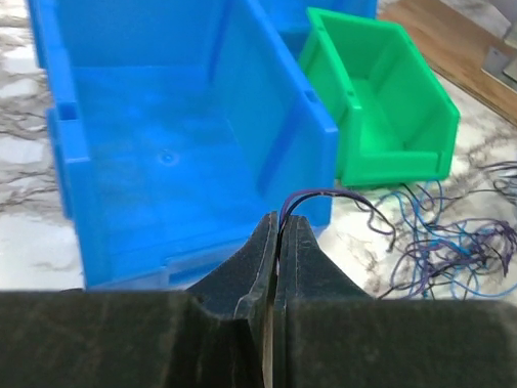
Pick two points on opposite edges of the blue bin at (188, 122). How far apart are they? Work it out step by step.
Real span ≈ 15.2 cm
Edge pixels: (47, 116), (302, 73)
Apparent span = √((302 − 47)² + (116 − 73)²) = 259 px
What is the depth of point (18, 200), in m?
0.267
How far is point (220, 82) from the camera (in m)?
0.374
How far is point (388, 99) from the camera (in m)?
0.461
